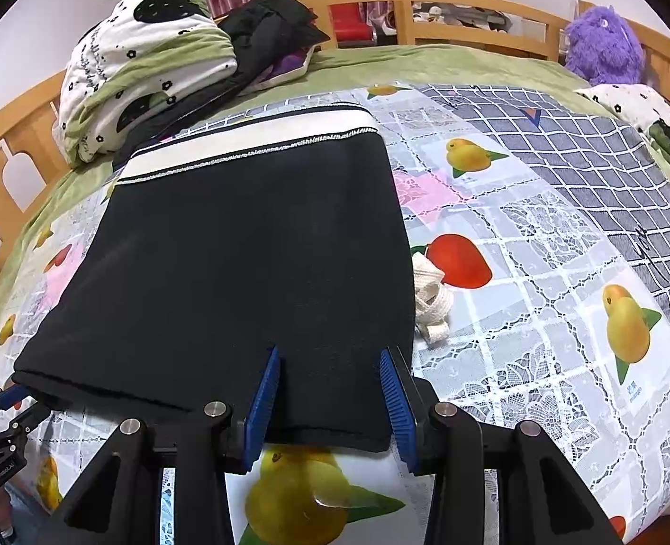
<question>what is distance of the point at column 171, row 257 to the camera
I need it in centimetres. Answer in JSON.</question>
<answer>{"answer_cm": 18.4}</answer>
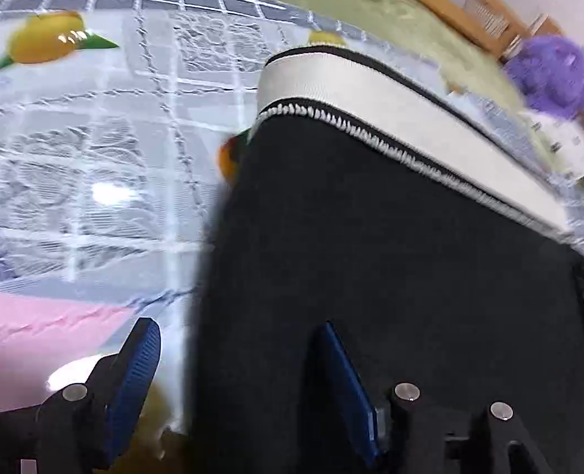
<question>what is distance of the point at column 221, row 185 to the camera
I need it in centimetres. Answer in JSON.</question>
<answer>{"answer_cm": 16.2}</answer>
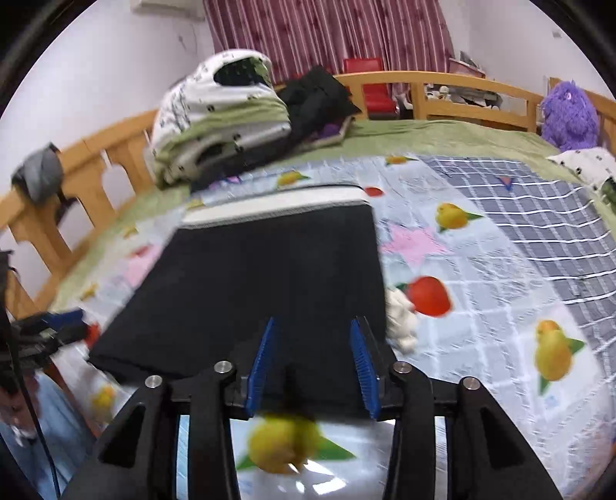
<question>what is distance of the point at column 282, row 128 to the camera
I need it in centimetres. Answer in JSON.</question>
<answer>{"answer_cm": 64.2}</answer>
